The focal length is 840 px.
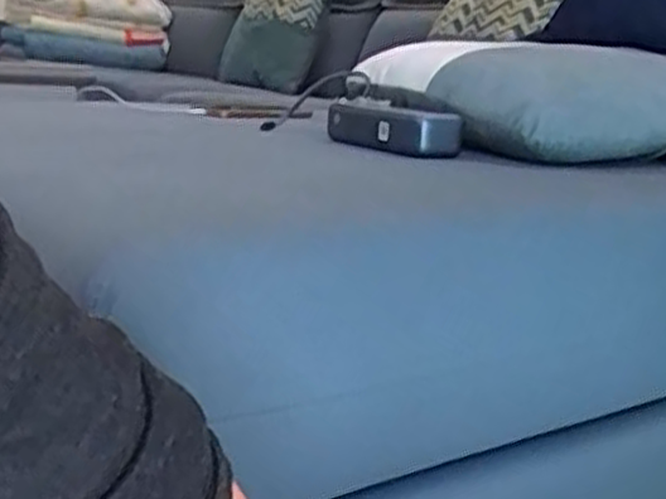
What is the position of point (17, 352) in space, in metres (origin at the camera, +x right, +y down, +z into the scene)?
(-0.085, 0.028, 0.231)

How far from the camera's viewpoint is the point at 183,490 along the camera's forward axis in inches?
10.50

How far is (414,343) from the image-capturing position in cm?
104.2

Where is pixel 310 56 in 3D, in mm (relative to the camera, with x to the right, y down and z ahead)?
(-57, -503, 2189)

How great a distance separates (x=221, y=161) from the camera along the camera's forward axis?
1127 millimetres

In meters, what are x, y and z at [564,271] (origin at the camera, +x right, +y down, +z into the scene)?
(0.238, 0.023, 0.860)

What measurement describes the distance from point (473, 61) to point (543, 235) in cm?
18.4

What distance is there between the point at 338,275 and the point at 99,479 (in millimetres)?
825

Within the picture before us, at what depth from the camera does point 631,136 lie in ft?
2.569

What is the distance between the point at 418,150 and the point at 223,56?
6.788ft

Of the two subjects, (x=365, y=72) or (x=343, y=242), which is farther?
(x=343, y=242)

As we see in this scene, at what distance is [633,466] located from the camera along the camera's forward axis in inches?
24.40

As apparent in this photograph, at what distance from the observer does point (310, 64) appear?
7.257 feet

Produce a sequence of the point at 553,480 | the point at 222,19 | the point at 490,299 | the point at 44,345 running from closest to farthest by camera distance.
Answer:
the point at 44,345
the point at 553,480
the point at 490,299
the point at 222,19

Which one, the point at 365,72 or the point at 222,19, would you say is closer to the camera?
the point at 365,72

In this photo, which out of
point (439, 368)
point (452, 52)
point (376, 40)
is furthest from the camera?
point (376, 40)

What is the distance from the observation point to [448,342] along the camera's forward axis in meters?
1.013

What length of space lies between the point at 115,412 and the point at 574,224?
616mm

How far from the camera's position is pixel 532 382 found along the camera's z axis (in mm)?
1041

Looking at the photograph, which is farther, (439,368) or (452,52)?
(439,368)

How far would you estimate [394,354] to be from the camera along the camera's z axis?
1062 millimetres

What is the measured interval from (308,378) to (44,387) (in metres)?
0.921

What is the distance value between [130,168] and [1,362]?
1.026 metres
